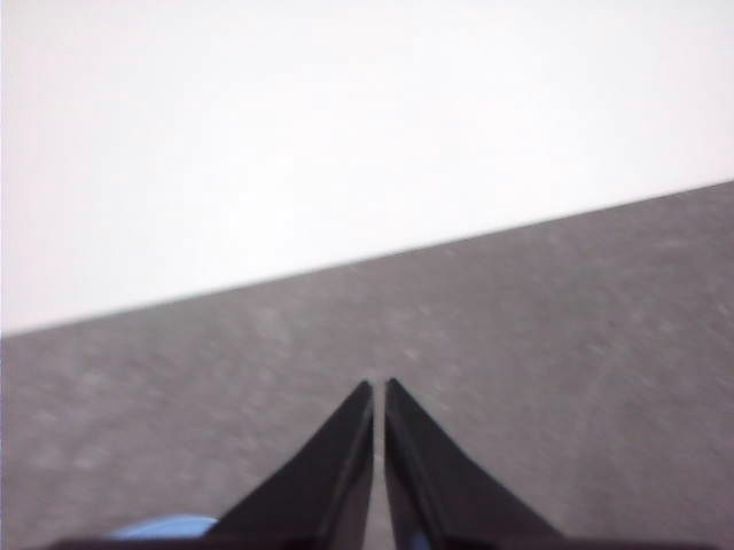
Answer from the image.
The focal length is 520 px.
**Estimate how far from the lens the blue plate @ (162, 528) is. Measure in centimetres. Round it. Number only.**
35

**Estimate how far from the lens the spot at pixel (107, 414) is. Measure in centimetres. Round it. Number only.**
55

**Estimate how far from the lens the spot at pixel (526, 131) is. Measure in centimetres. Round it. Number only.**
67

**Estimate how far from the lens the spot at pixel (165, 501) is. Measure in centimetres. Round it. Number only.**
41

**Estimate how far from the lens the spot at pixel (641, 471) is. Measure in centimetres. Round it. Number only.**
33

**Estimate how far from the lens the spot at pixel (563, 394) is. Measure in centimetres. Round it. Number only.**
40

